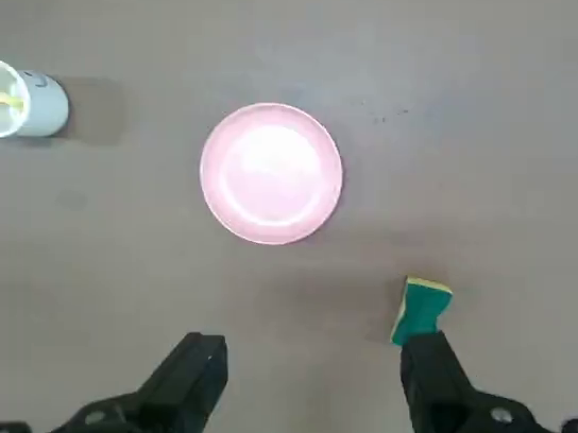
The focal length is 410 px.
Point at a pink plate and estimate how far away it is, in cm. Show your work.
Pixel: (270, 159)
Endpoints: (220, 123), (321, 224)
Size in the image = sqrt((321 - 220)^2 + (224 - 123)^2) = 143 px
Actual size: about 20.0 cm
Distance from the camera = focal length * actual size / size in the image = 410 * 20.0 / 143 = 57.3 cm
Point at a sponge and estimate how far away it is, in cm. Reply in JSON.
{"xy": [426, 297], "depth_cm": 59.5}
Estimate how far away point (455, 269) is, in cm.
62.2
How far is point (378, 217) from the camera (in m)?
0.61
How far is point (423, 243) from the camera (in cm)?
61.7
